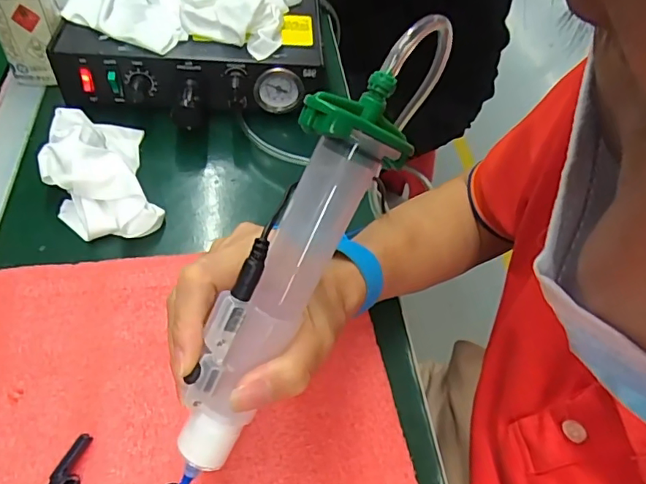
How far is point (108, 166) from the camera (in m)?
0.382
